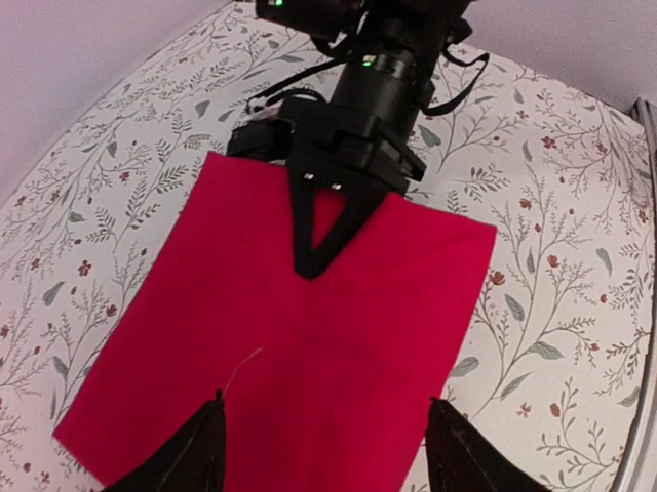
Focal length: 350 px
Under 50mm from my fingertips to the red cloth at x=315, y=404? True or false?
false
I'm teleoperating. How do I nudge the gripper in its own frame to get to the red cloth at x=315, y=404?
left by 6mm / down by 77mm / forward by 65mm
